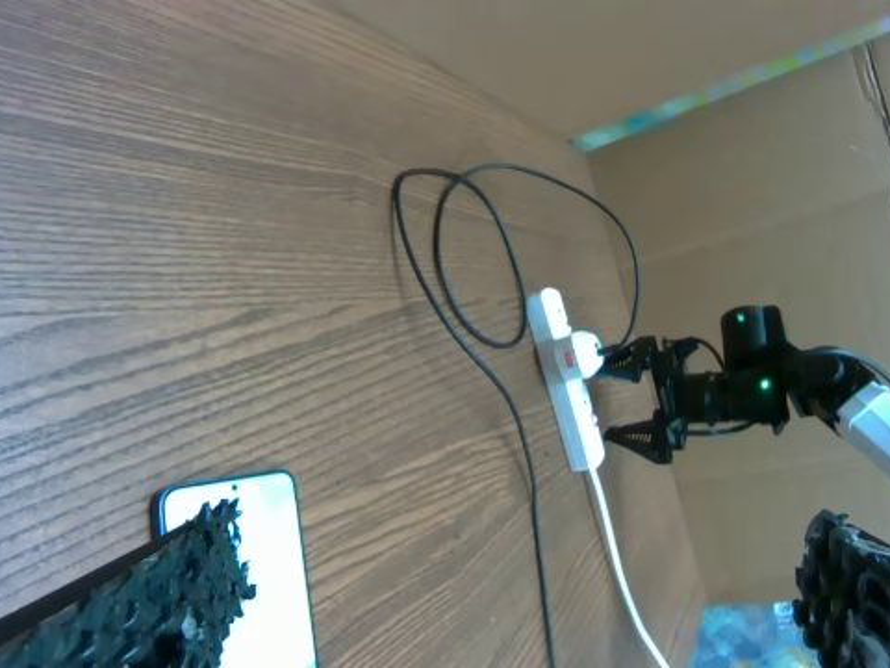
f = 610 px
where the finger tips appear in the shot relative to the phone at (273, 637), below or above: above
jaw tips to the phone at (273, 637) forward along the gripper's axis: 12.9cm
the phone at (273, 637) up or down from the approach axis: down
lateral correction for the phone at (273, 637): left
